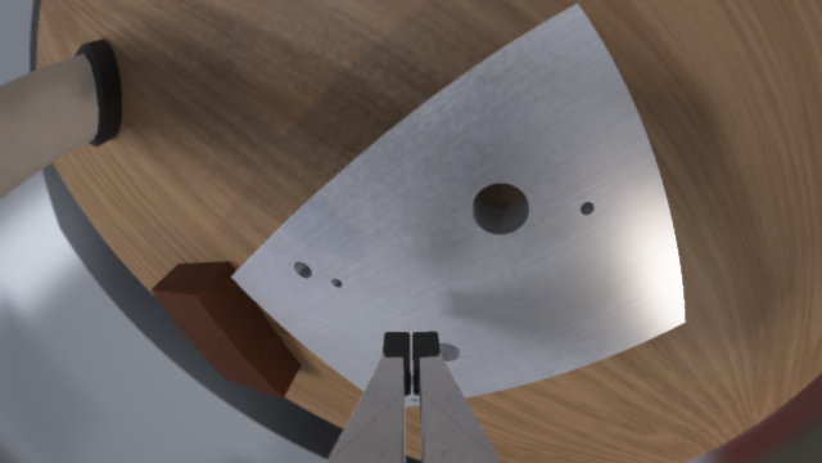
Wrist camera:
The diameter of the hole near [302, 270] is 1cm.
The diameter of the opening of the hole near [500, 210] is 2cm.
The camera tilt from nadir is 35°.
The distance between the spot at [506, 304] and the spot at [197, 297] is 18cm.
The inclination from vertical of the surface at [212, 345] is 90°.
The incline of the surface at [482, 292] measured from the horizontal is 0°.
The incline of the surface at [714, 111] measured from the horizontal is 0°.
